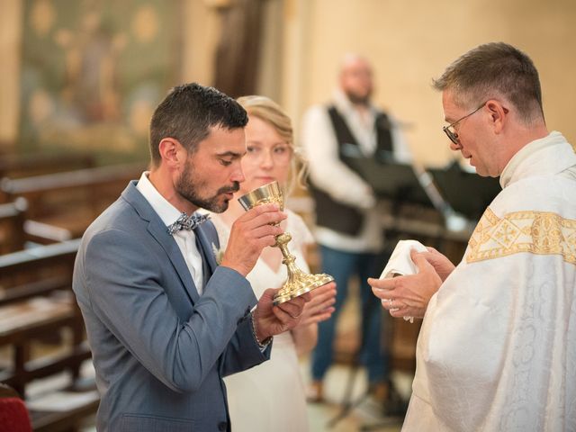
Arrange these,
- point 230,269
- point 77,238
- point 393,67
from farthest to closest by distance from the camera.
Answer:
point 393,67, point 77,238, point 230,269

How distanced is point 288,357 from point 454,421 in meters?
0.86

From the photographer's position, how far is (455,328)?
7.05 feet

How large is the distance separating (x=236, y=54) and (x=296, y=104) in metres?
0.87

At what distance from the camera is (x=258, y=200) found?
220 cm

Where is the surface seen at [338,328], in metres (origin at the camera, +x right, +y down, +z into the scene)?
(0.43, 0.95, 6.96)

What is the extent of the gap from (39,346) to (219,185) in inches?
183

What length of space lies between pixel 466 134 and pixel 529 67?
0.80 feet

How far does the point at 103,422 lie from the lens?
2172 millimetres

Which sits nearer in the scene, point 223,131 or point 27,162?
point 223,131

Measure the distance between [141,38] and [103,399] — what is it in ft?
27.1

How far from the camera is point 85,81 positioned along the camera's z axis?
10.2 m

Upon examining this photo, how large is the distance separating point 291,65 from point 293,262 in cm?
688

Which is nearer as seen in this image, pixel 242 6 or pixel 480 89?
pixel 480 89

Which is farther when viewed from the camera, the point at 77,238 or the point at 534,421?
the point at 77,238

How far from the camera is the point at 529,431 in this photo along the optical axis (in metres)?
2.11

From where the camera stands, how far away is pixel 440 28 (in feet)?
26.6

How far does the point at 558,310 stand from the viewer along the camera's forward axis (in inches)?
82.3

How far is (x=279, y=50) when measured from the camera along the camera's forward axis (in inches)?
358

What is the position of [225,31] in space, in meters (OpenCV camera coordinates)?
(-0.69, -2.04, 9.12)

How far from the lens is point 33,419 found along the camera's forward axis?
152 inches

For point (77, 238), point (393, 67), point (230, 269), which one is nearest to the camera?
point (230, 269)

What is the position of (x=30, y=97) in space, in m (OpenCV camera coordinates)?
(-3.20, -1.47, 10.20)
